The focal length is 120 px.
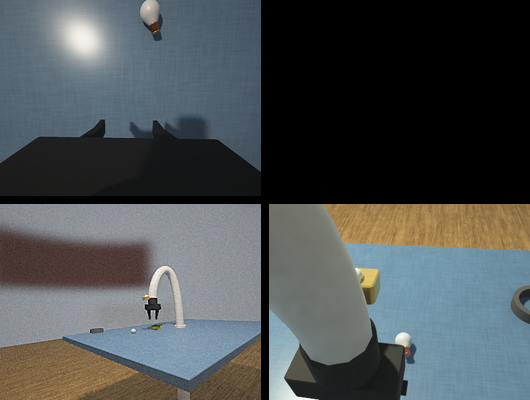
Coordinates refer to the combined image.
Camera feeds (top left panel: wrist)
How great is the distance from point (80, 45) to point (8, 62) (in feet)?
0.44

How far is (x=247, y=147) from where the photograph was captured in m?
0.24

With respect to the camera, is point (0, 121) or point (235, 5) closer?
point (235, 5)

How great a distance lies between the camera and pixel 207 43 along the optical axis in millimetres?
208

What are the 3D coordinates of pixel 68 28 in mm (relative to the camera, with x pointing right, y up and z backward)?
(-107, 120, -204)

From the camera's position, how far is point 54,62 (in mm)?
213

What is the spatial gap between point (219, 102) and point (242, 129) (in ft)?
0.25

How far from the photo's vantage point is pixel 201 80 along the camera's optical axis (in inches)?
8.59

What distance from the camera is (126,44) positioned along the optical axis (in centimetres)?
20.8

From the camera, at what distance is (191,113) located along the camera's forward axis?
22.8 cm

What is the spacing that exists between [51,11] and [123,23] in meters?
0.12

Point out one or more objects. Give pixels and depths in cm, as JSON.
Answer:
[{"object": "bulb", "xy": [150, 14], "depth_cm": 17.5}]

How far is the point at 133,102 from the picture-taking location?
225mm

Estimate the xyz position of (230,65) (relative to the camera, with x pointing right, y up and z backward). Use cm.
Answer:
(18.2, 5.9, -21.4)

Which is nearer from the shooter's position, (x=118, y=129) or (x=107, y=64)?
(x=107, y=64)

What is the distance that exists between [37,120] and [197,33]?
0.34 metres

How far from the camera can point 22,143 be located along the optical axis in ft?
0.78
